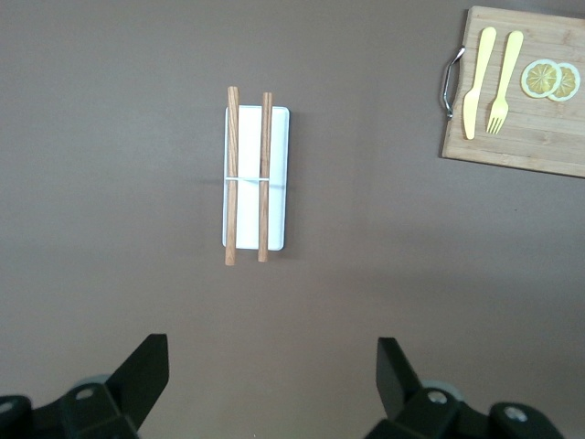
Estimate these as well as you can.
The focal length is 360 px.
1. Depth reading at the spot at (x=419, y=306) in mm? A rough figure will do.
Roughly 627mm
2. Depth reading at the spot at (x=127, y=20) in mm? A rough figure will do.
Roughly 578mm
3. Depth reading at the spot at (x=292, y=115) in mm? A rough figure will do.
Roughly 592mm
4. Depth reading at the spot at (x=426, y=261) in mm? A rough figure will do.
Roughly 617mm
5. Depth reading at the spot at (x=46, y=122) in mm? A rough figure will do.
Roughly 600mm
